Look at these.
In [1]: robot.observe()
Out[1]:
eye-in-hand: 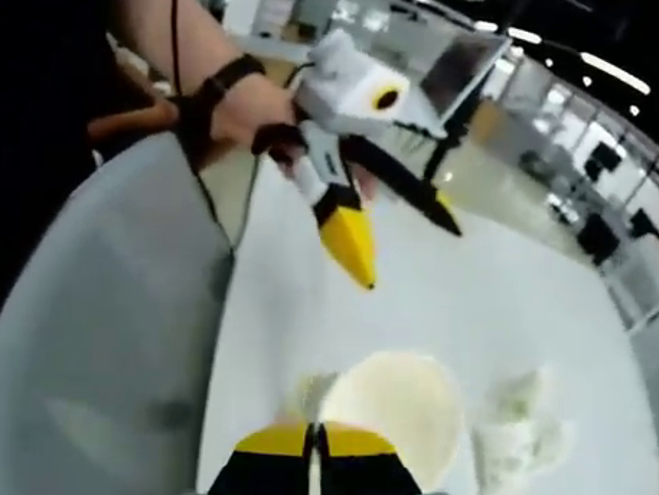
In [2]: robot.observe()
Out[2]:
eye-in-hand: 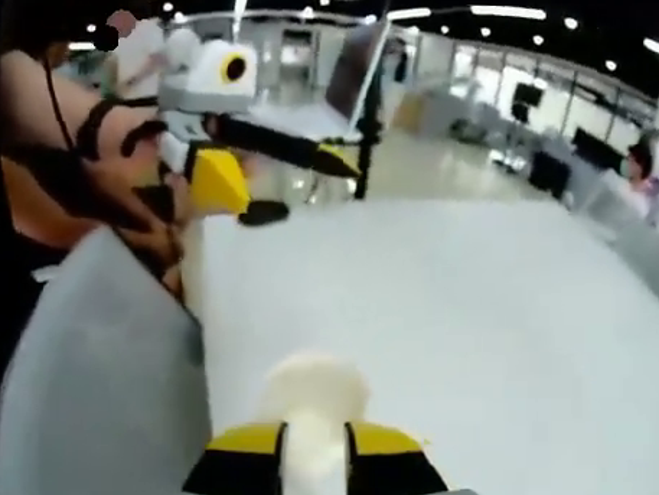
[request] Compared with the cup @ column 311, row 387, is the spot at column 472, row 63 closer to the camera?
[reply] No.
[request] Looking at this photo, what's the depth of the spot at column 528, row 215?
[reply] Around 75.9 centimetres.
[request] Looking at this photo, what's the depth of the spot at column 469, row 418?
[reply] Around 26.7 centimetres.
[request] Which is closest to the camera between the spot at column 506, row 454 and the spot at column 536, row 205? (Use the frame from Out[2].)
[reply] The spot at column 506, row 454.
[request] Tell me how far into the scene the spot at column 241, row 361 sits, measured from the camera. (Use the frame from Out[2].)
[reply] Around 30.8 centimetres.
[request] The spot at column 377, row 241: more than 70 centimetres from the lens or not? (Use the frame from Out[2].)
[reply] No.
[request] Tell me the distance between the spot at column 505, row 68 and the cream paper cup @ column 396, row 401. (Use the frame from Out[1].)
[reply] Around 610.7 centimetres.
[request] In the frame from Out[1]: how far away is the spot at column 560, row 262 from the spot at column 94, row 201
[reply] Around 101.3 centimetres.
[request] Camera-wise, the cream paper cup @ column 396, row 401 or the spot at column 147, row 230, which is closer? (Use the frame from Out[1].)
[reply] The cream paper cup @ column 396, row 401.
